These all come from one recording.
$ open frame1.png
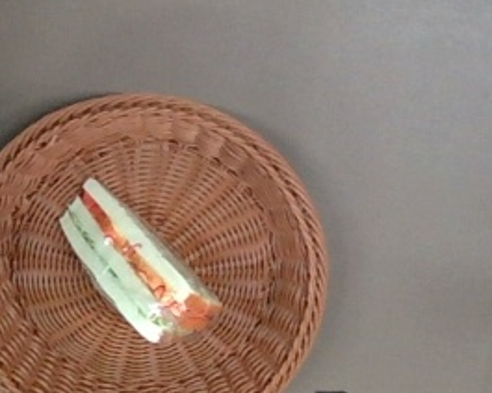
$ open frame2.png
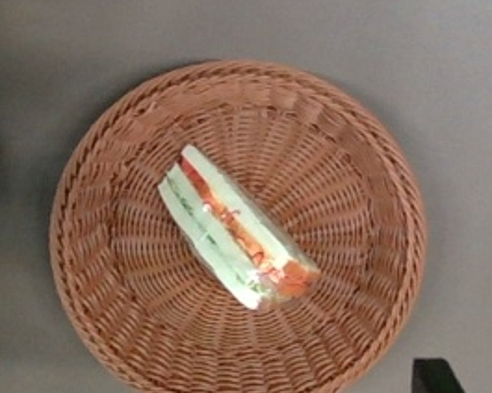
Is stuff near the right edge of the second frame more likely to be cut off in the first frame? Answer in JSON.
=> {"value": "no"}
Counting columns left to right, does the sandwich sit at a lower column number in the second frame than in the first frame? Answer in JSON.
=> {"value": "no"}
